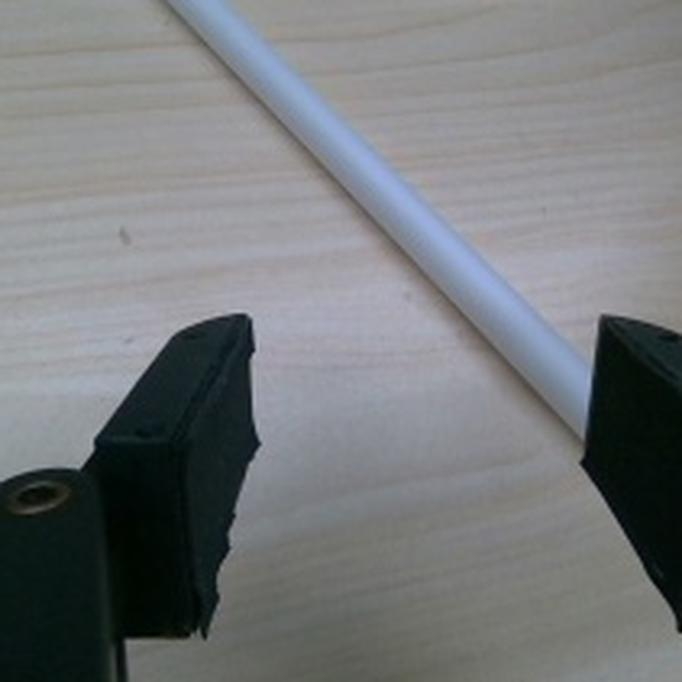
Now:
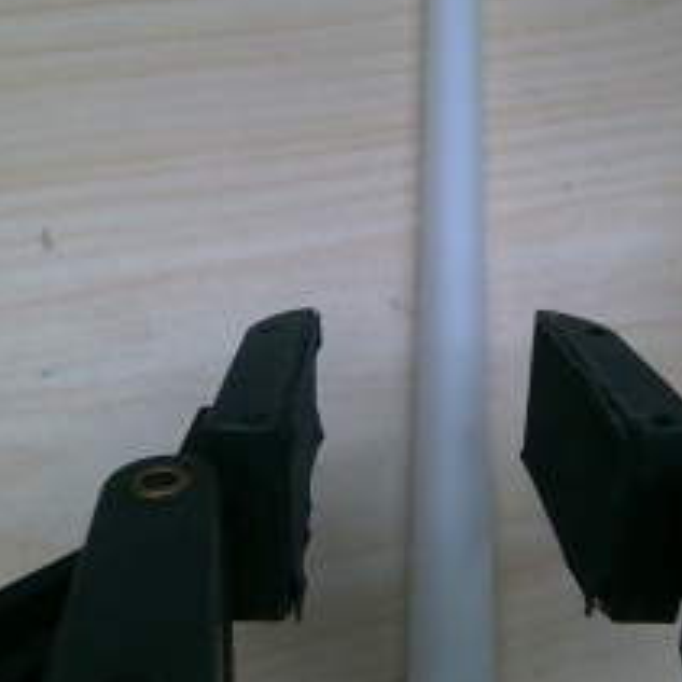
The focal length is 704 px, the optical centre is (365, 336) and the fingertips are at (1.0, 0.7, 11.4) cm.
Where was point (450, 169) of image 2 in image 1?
[453, 193]
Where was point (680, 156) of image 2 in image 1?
[634, 190]
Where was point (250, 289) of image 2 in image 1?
[292, 280]
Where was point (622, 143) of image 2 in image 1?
[588, 178]
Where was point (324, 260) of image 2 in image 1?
[351, 260]
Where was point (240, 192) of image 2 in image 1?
[282, 203]
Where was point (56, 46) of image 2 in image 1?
[126, 79]
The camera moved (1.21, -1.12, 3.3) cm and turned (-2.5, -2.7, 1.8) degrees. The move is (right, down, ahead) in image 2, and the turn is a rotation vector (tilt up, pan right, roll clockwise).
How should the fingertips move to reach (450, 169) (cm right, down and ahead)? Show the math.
Same point in image 1: (453, 193)
Lens distortion: small
Without the rotation = (453, 193) rotated by (2.5, 2.7, -1.8) degrees = (483, 156)
Shift in x = 483 - 450 = 33 px
Pixels from centre = 483 - 365 = 118 px
Depth = (focal length * move right - pixels from centre * move ahead) / shift = (704 * 1.21 - 118 * 3.3) / 33 = (851.84 - 389.4) / 33 = 462.44 / 33 = 14.0 cm
Right of the camera = (x - centre x) * depth / focal length = (450 - 365) * 14.0 / 704 = 1.7 cm
Down from the camera = (y - centre y) * depth / focal length = (169 - 336) * 14.0 / 704 = -3.3 cm
Offset = (right, down, depth) - fingertips = (1.7, -3.3, 14.0) - (1.0, 0.7, 11.4) = (0.7, -4.0, 2.6) cm
Would the fingertips close on that exact spot? no
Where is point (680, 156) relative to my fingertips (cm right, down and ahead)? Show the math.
Same point in image 1: (634, 190)
Lens distortion: small, but there's too little parallax to triangulate reliably
Estimated depth ≈ 15.4 cm
Right of the camera = (x - centre x) * depth / focal length = (680 - 365) * 15.4 / 704 = 6.9 cm
Down from the camera = (y - centre y) * depth / focal length = (156 - 336) * 15.4 / 704 = -3.9 cm
Offset = (right, down, depth) - fingertips = (6.9, -3.9, 15.4) - (1.0, 0.7, 11.4) = (5.9, -4.6, 4.0) cm
Would the fingertips close on that exact spot? no
